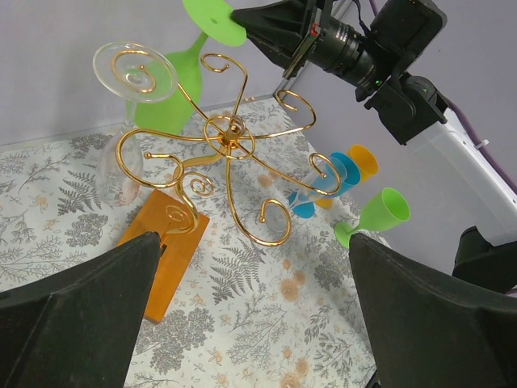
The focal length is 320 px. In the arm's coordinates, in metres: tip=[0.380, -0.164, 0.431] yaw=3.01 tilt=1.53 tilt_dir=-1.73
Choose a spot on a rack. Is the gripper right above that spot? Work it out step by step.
Rack: at (230, 141)
Spot straight below the gripper: (118, 366)
Error right in the image ≈ 0.019 m
Error up in the image ≈ 0.160 m
Image right, in the arm's axes = (cos(yaw), sin(yaw)) = (cos(3.01), sin(3.01)) = (-0.991, 0.131)
Image up, in the arm's axes = (-sin(yaw), cos(yaw)) = (-0.131, -0.991)
Move = error right × image right + error up × image up = 0.019 × (-0.991, 0.131) + 0.160 × (-0.131, -0.991) = (-0.040, -0.156) m
Target = tip + move = (0.380, -0.164) + (-0.040, -0.156) = (0.340, -0.320) m
Distance to move = √((-0.040)² + (-0.156)²) = 0.161 m
Lined up (within 0.02 m)? 0.161 ≥ 0.02, so no
